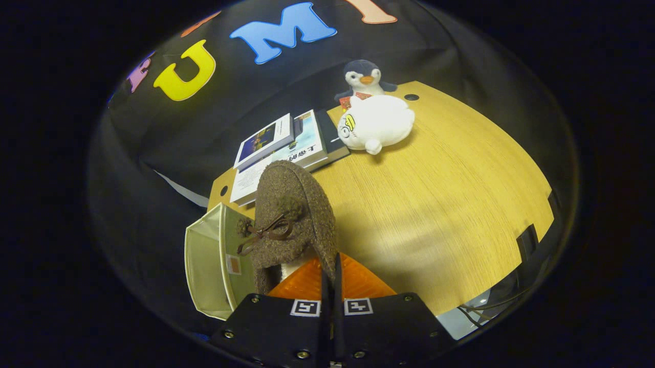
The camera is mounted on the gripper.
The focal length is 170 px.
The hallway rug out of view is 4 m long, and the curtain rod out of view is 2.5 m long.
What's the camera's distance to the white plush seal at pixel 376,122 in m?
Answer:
About 0.335m.
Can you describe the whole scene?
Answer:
A fisheye view shows a wooden table with a penguin toy, a white plush, some books or flat boxes, and a pale open bin. A fuzzy brown item is near the orange gripper fingers in the foreground. Colourful letters hang on a dark backdrop behind the table.
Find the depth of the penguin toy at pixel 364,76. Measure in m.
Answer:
Maybe 0.335m.
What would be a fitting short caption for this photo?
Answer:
Plush toys on a wooden table
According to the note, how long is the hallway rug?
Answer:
4 m
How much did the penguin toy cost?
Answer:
The photo can't tell us its price.
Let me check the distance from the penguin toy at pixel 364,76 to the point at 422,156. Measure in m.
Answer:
I'd say 0.279m.
